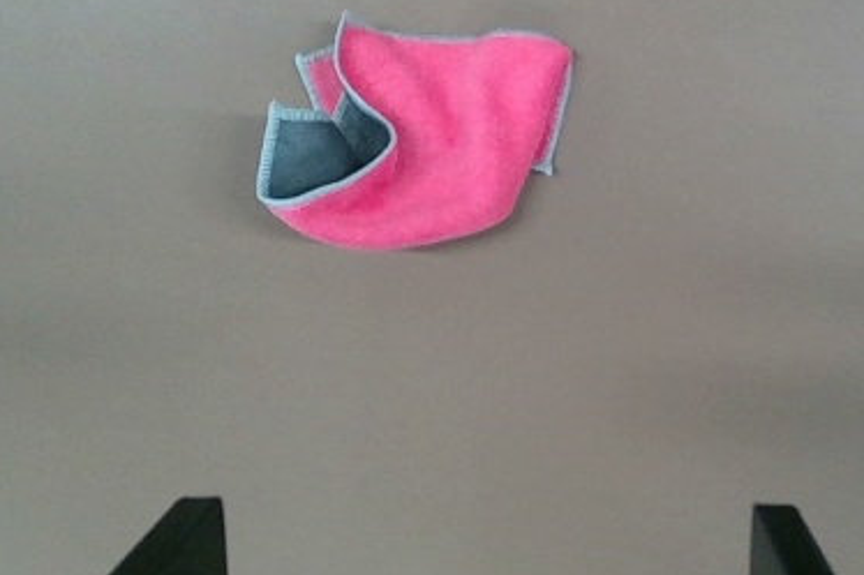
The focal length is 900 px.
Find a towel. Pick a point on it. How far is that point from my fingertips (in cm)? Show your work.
Where the fingertips would meet: pixel (496, 523), depth ≈ 16.4 cm
Towel: pixel (416, 132), depth ≈ 53.5 cm
Forward = object depth - fingertip depth = 53.5 - 16.4 = 37.1 cm
Right of the fingertips ≈ -7.2 cm
Down from the fingertips ≈ -9.8 cm
Total distance = sqrt(forward^2 + right^2 + down^2) = sqrt(37.1^2 + (-7.2)^2 + (-9.8)^2) = 39.0 cm
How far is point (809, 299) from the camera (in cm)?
57.4
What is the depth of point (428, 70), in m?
0.543
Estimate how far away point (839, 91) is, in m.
0.554
